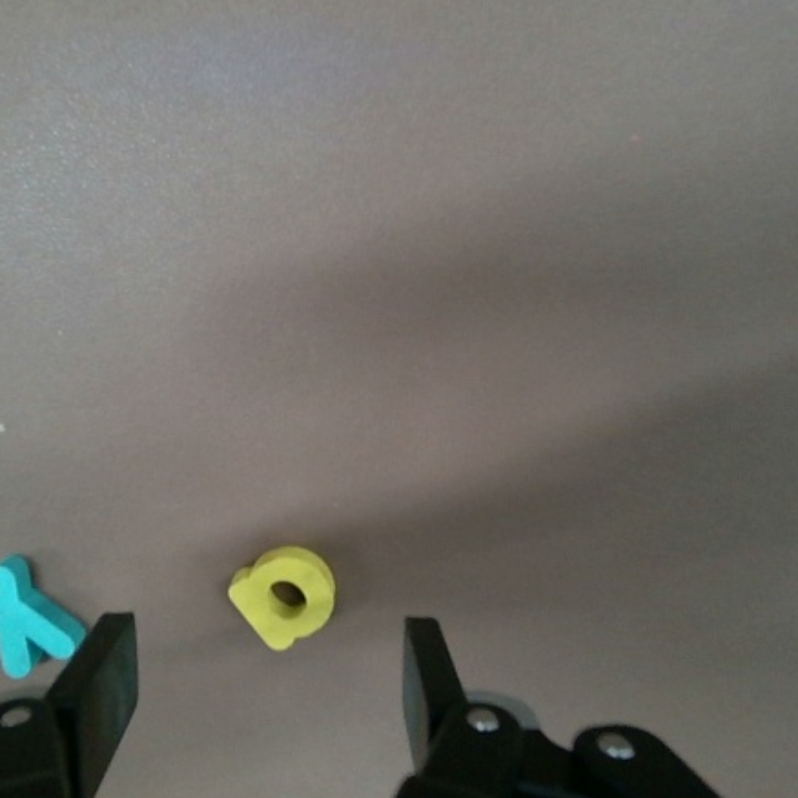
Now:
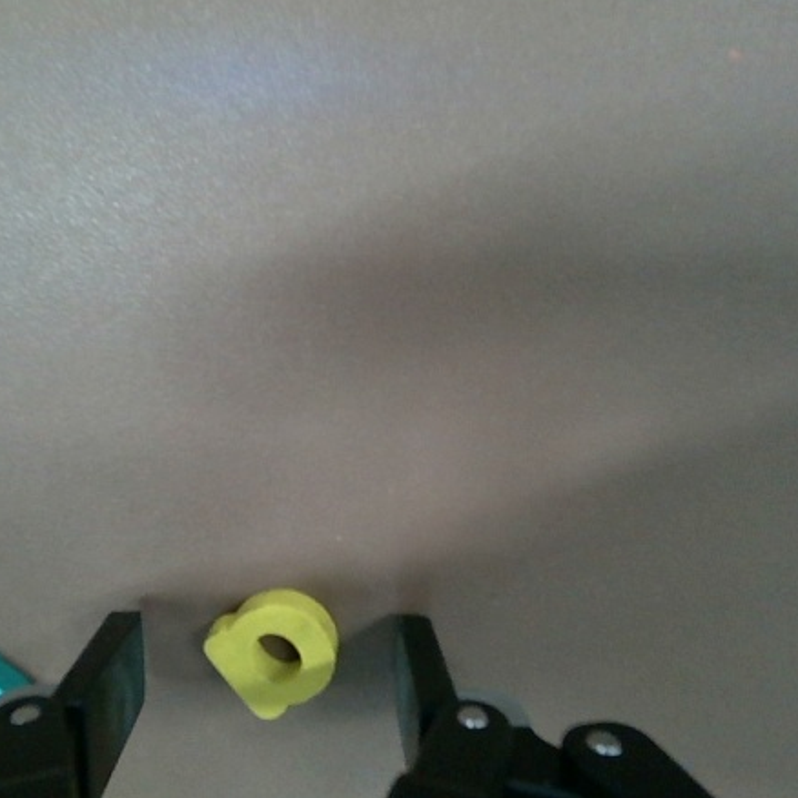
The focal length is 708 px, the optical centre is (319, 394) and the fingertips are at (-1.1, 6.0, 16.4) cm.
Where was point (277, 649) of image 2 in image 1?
[287, 593]
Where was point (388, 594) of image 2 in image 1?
[384, 545]
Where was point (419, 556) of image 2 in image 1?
[412, 513]
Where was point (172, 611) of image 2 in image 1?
[200, 563]
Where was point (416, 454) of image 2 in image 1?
[403, 435]
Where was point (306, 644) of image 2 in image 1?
[311, 588]
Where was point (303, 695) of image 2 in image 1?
[307, 629]
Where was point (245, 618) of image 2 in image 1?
[260, 569]
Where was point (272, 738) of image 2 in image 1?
[282, 664]
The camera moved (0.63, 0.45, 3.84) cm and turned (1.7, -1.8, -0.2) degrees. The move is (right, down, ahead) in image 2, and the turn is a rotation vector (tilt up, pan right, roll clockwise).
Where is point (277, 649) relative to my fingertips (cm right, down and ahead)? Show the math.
In image 1: (287, 593)
Lens distortion: small
With the camera's turn undone = (287, 593) rotated by (-1.7, 1.8, 0.2) degrees = (308, 616)
Parallax in y = 616 − 649 = -33 px
Pixels from centre = 616 − 394 = 222 px
Depth = (focal length × move down − pixels from centre × move ahead) ÷ parallax = (708 × 0.45 − 222 × 3.84) ÷ (-33) = (318.6 − 852.48) ÷ (-33) = -533.88 ÷ (-33) = 16.2 cm
Right of the camera = (x − centre x) × depth ÷ focal length = (277 − 319) × 16.2 ÷ 708 = -1.0 cm
Down from the camera = (y − centre y) × depth ÷ focal length = (649 − 394) × 16.2 ÷ 708 = 5.8 cm
Offset = (right, down, depth) − fingertips = (-1.0, 5.8, 16.2) − (-1.1, 6.0, 16.4) = (0.1, -0.2, -0.2) cm
Would the fingertips close on that exact spot? yes
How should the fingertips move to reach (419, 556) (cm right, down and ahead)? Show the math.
In image 1: (412, 513)
Lens distortion: small, but the shift is too small to rely on once the turn is undone
Depth by eye ≈ 15.0 cm
Right of the camera = (x − centre x) × depth ÷ focal length = (419 − 319) × 15.0 ÷ 708 = 2.1 cm
Down from the camera = (y − centre y) × depth ÷ focal length = (556 − 394) × 15.0 ÷ 708 = 3.4 cm
Offset = (right, down, depth) − fingertips = (2.1, 3.4, 15.0) − (-1.1, 6.0, 16.4) = (3.2, -2.6, -1.4) cm
Would the fingertips close on that exact spot? no
